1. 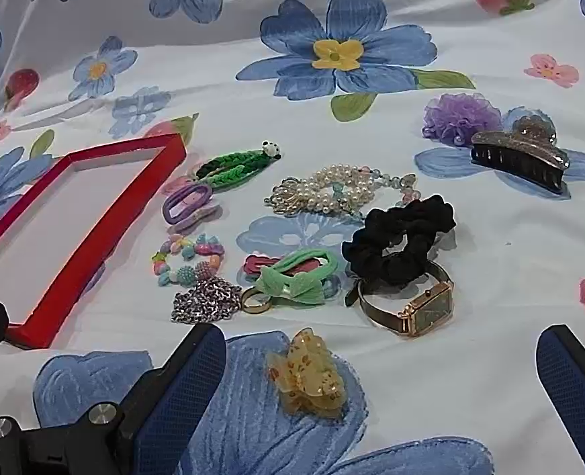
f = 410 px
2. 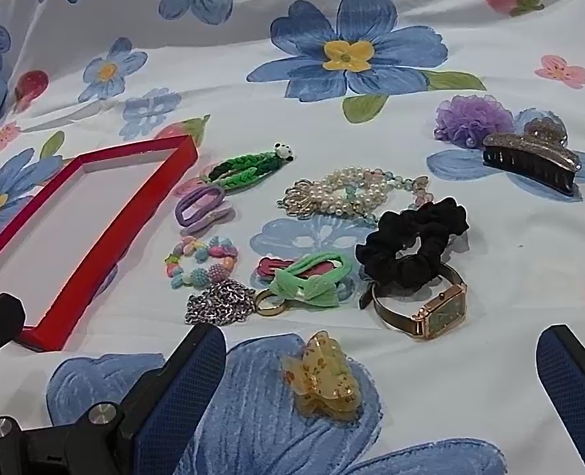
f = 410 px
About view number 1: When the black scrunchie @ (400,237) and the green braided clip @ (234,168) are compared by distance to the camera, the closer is the black scrunchie.
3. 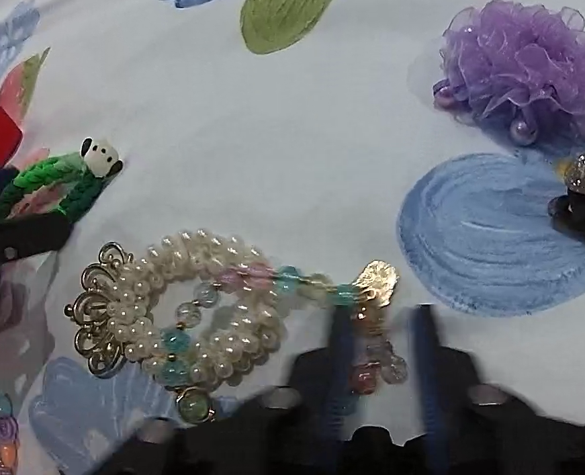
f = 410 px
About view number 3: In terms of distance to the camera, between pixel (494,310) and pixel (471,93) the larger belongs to pixel (471,93).
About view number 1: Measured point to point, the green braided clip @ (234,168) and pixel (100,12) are 0.488m apart.
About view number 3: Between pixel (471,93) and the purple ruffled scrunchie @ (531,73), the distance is 0.025m.
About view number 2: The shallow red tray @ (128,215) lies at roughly 0.361m from the camera.
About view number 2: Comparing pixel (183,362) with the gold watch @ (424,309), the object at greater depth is the gold watch @ (424,309).
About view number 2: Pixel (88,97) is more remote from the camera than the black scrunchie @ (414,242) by 0.362m.
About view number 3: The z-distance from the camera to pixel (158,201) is 0.165m.
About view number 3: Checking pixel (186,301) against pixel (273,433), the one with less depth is pixel (273,433).
